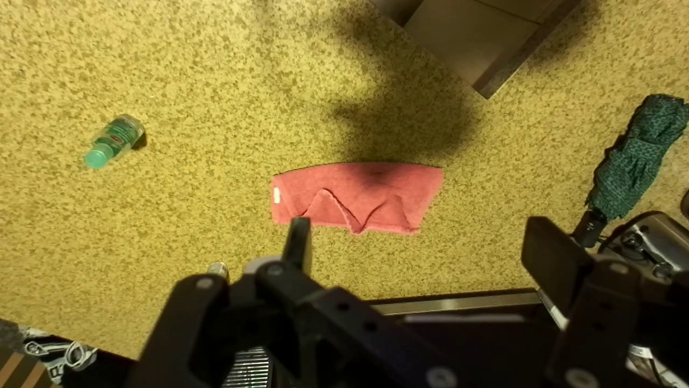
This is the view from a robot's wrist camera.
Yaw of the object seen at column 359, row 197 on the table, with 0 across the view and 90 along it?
2 deg
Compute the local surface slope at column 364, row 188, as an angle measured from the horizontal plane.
5 deg
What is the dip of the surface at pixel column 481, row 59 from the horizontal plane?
3 deg
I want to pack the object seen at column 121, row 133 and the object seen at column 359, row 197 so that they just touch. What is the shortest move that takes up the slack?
19.5 centimeters
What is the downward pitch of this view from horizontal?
58 deg
